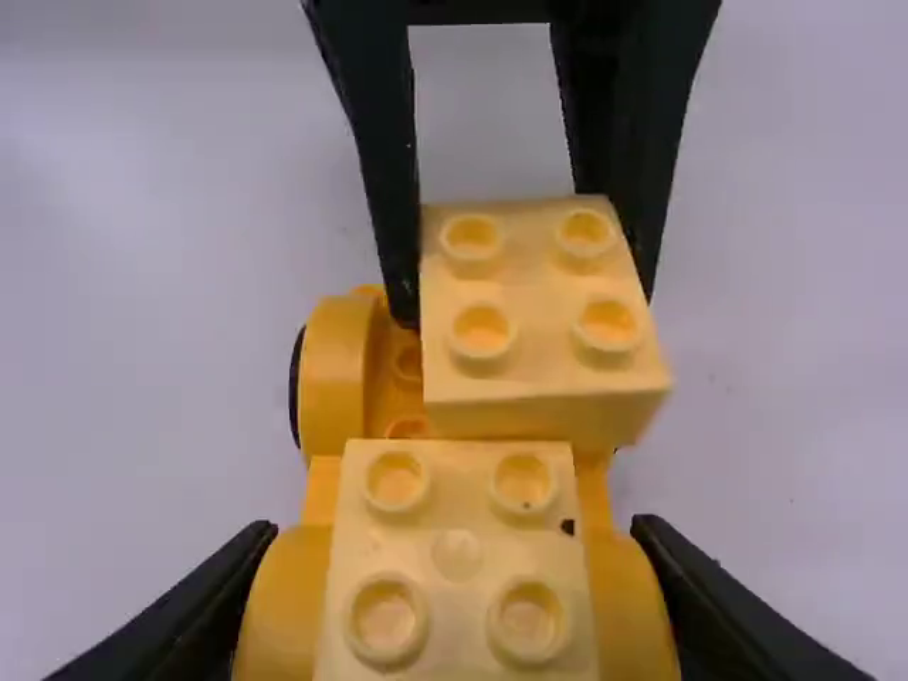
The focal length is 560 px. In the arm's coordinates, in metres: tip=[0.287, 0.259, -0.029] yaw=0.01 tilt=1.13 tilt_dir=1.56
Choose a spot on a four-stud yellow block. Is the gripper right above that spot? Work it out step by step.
Four-stud yellow block: at (536, 305)
Spot straight below the gripper: (459, 550)
Offset right in the picture ≈ 0.010 m
Offset up in the picture ≈ 0.023 m
Picture right, in the arm's axes = (cos(yaw), sin(yaw)) = (cos(0.01), sin(0.01)) = (1.000, 0.010)
Picture up, in the arm's axes = (-sin(yaw), cos(yaw)) = (-0.010, 1.000)
Move = offset right × picture right + offset up × picture up = 0.010 × (1.000, 0.010) + 0.023 × (-0.010, 1.000) = (0.010, 0.023) m
Goal = tip + move = (0.287, 0.259) + (0.010, 0.023) = (0.297, 0.282) m
Length of the move = √(0.010² + 0.023²) = 0.025 m
Lined up (within 0.02 m)? 0.025 ≥ 0.02, so no
